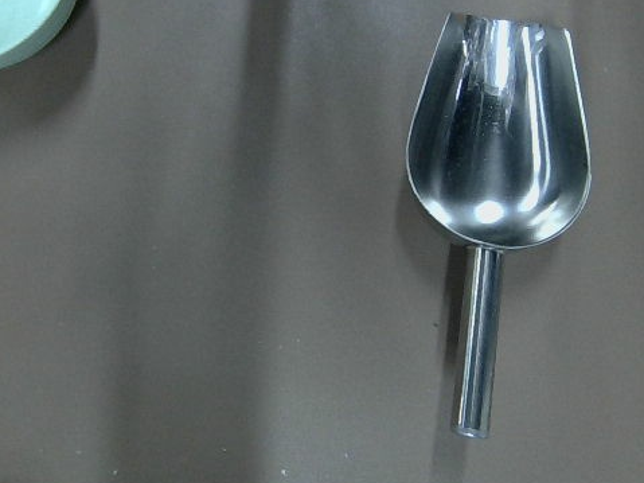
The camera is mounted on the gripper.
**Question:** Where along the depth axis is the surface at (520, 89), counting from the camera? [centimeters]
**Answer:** 35.3

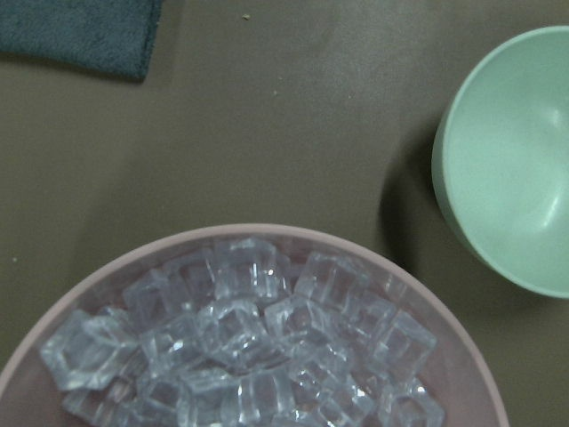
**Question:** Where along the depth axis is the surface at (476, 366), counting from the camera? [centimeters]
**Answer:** 16.5

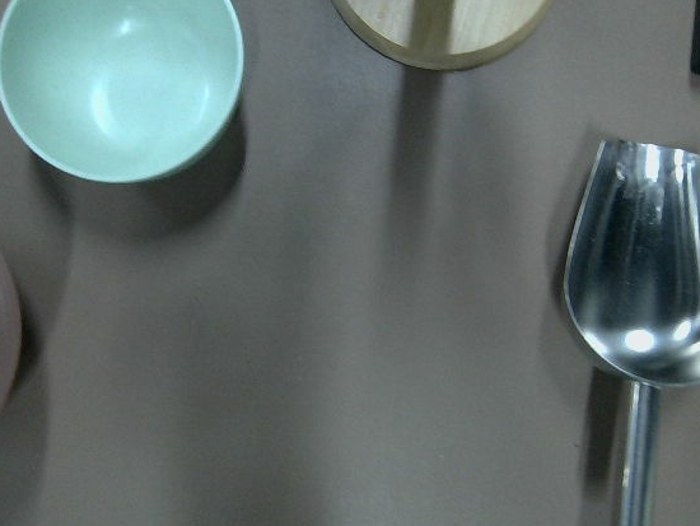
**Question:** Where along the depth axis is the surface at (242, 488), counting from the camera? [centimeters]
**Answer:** 34.7

